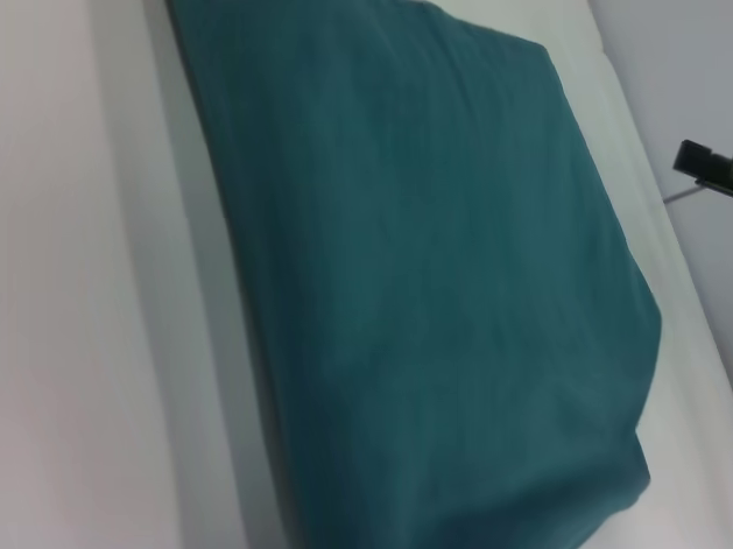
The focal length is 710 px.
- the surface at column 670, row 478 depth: 0.484m
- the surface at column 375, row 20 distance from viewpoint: 0.250m
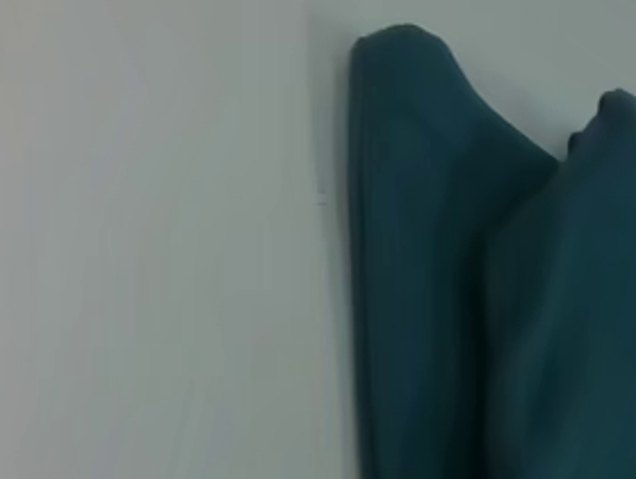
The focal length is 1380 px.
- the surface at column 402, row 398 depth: 0.248m
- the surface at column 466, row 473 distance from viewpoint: 0.249m
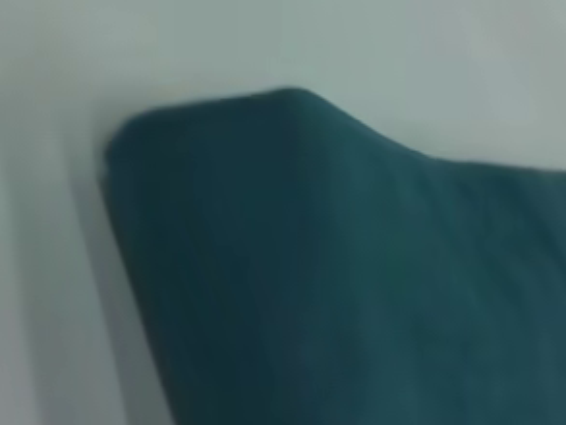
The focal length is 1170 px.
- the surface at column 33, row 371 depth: 0.224m
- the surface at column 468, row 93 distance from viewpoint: 0.420m
